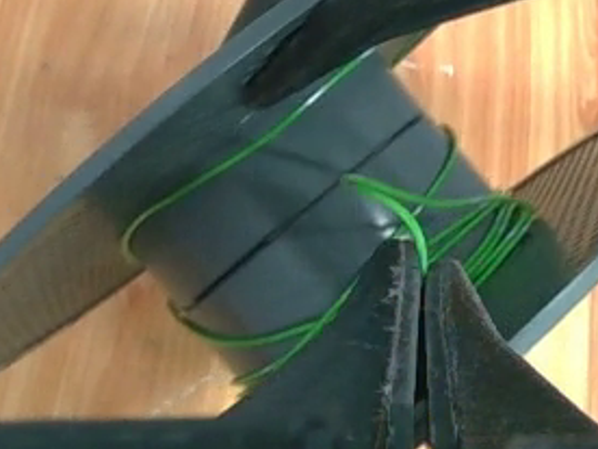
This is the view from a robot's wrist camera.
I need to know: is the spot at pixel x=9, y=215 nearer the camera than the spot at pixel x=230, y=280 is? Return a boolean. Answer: false
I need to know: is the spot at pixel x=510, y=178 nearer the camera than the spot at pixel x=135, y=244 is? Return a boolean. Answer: false
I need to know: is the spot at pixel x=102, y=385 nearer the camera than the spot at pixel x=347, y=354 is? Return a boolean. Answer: false
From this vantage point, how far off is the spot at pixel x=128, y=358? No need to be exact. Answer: 0.37 m
